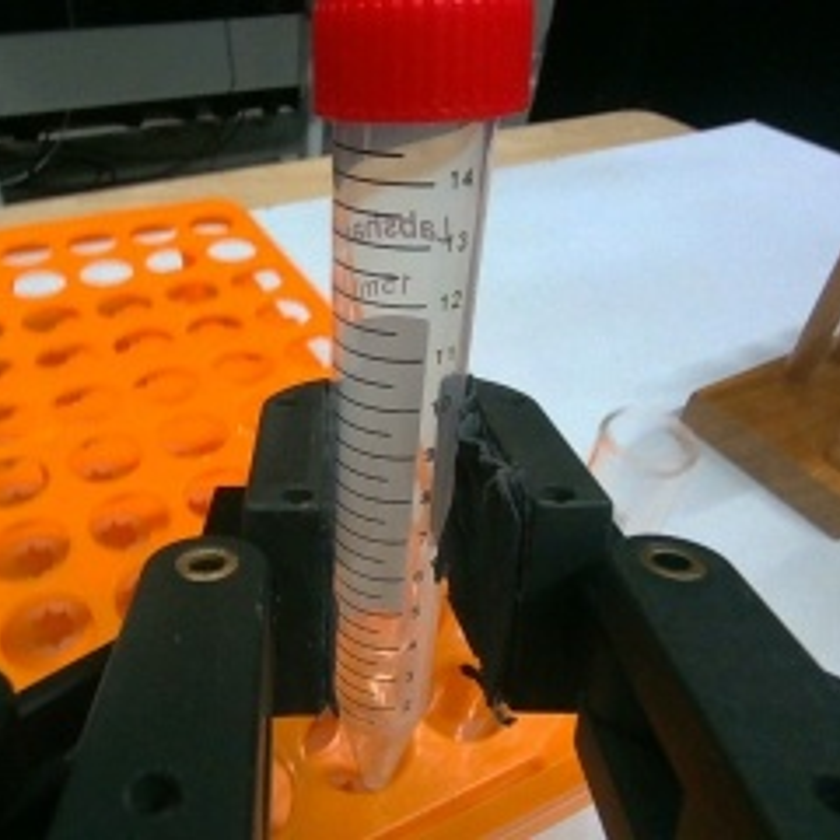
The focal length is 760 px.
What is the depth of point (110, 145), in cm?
203.9
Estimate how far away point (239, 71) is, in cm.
172.3
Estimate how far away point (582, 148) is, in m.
0.56
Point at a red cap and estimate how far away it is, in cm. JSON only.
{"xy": [418, 61], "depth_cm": 5.9}
